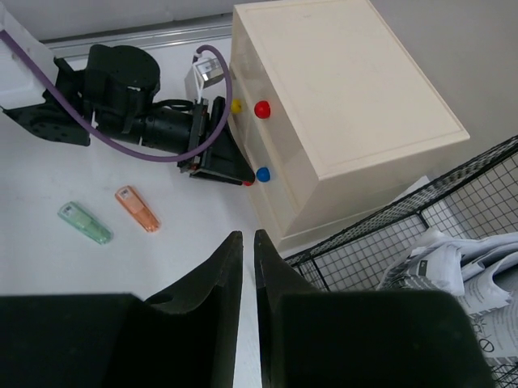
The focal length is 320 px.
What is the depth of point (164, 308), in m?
0.07
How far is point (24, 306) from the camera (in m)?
0.03
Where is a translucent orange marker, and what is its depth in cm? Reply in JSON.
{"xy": [126, 196], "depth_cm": 47.5}
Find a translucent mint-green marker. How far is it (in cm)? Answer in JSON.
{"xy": [73, 213], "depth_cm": 45.4}
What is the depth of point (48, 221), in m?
0.46
